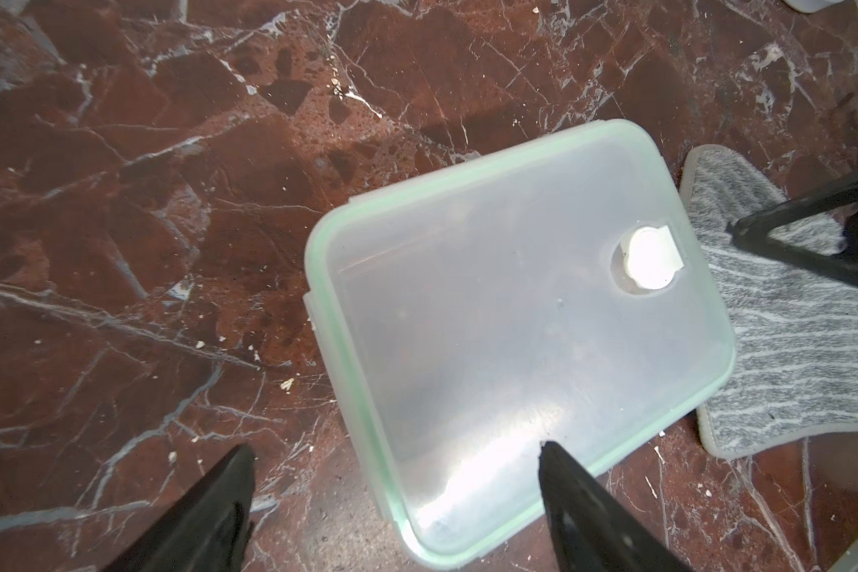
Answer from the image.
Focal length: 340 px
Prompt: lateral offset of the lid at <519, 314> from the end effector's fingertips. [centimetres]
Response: 5.3 centimetres right to line up with the lid at <519, 314>.

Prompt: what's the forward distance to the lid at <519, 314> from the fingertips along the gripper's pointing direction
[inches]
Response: About 2.3 inches, forward only.

